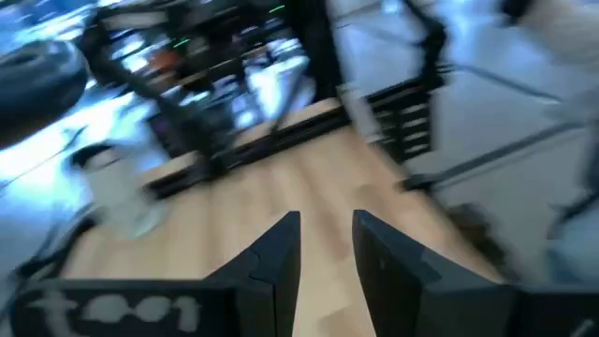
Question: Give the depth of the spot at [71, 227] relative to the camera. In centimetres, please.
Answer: 73.6 cm

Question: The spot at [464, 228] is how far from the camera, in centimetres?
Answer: 44.7 cm

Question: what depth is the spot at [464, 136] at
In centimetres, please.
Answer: 226.5 cm

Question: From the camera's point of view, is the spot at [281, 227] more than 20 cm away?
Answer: no

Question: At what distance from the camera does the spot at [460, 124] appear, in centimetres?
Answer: 240.2 cm

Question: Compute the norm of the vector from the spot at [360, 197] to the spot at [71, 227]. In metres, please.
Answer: 0.701 m

